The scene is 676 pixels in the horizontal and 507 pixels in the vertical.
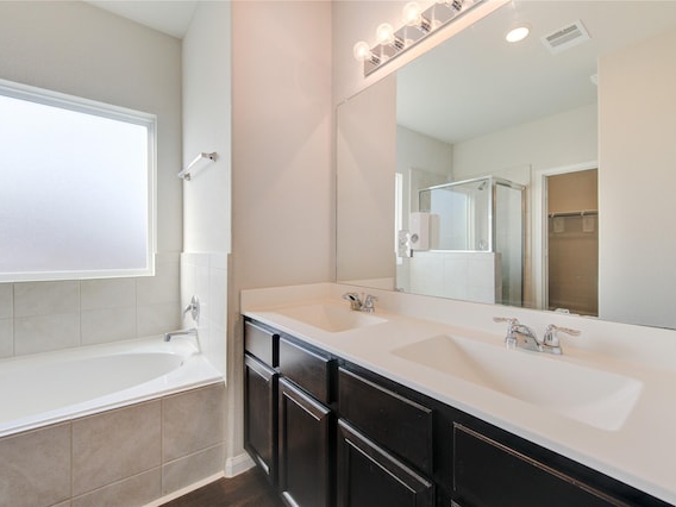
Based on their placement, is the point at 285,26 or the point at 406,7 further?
the point at 285,26

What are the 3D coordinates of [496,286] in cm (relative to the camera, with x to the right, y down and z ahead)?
(60, 12, 112)

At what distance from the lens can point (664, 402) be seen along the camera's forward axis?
601 mm

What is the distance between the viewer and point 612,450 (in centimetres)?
45

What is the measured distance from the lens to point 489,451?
1.88 feet

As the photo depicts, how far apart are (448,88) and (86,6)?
2.40 m

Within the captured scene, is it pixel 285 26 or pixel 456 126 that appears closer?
pixel 456 126

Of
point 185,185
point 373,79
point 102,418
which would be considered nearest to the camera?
point 102,418

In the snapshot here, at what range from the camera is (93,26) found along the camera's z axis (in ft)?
6.55

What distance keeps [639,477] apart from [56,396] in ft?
8.19

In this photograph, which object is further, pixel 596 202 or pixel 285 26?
pixel 285 26

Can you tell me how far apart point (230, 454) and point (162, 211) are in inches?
67.7

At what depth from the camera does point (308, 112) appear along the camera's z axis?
1.82 meters

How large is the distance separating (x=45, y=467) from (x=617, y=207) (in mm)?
2197

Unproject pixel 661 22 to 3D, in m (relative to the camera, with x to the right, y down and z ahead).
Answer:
(0.88, -0.63, 0.81)

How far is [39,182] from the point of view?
191 centimetres

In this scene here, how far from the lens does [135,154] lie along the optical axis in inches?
88.4

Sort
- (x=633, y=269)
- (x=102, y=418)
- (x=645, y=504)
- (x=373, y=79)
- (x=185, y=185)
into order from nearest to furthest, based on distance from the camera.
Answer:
(x=645, y=504) → (x=633, y=269) → (x=102, y=418) → (x=373, y=79) → (x=185, y=185)

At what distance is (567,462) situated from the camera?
0.48 metres

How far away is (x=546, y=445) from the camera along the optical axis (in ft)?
1.61

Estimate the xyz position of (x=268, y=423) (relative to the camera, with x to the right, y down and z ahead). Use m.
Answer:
(-0.31, 0.76, 1.33)

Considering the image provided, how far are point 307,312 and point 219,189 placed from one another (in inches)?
32.9

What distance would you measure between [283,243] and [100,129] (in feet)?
5.37
